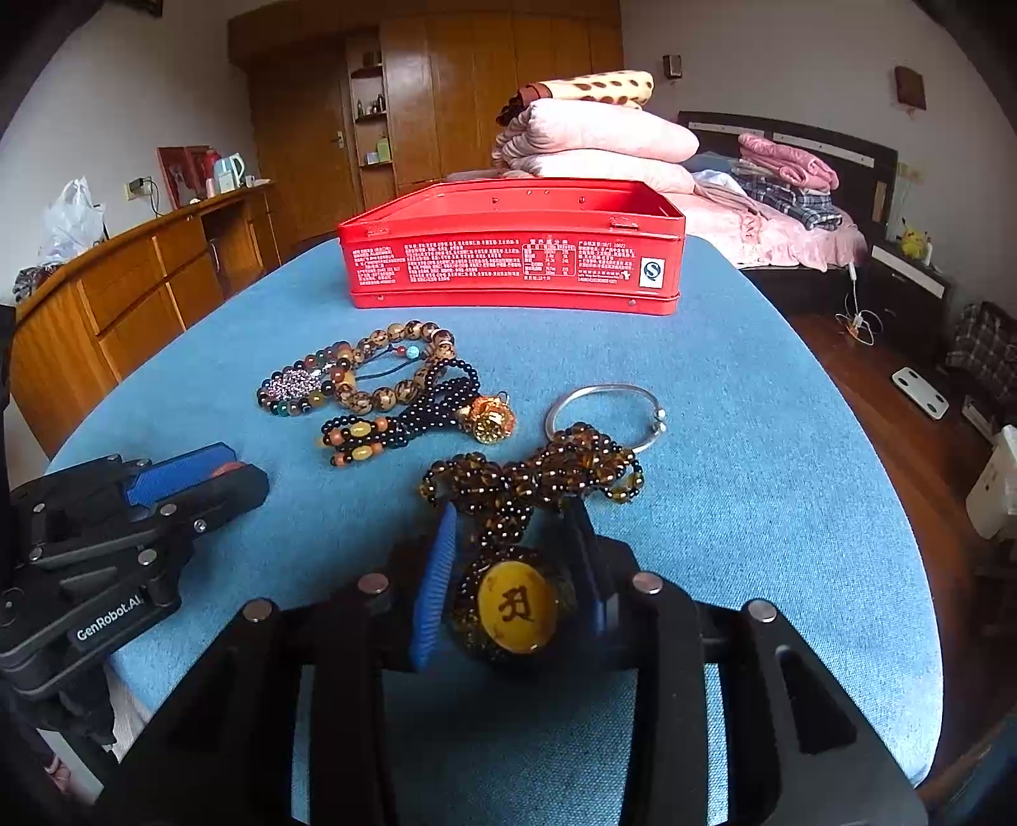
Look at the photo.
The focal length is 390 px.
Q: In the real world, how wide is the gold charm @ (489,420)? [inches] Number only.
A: 0.8
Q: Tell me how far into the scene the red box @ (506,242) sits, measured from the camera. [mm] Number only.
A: 231
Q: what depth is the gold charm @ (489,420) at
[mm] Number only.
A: 154
